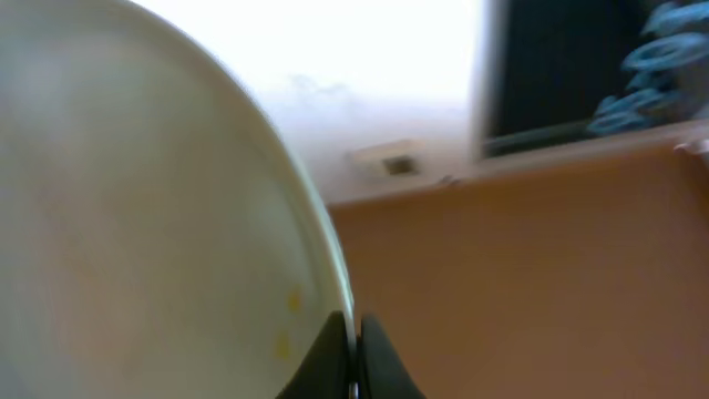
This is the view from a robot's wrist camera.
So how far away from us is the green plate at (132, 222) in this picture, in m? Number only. 0.128
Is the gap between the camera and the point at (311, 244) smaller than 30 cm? Yes
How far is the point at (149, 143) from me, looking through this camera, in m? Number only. 0.119
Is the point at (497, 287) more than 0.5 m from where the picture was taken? Yes
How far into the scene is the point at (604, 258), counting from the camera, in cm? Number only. 66.2
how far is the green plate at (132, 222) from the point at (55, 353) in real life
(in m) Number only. 0.070
